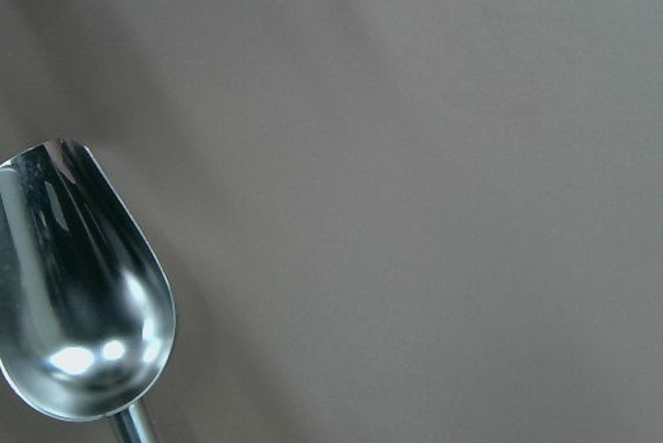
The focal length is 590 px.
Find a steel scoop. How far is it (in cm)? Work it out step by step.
Location: (80, 309)
Edge pixels: (46, 141), (101, 417)
Span in the image = √((101 − 46)² + (417 − 141)²) = 281 px
Actual span ≈ 14.8 cm
Depth = focal length × actual span / span in the image = 590 × 14.8 / 281 = 31.1 cm
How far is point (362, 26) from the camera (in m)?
0.332
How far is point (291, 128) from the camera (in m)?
0.337
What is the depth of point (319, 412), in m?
0.353
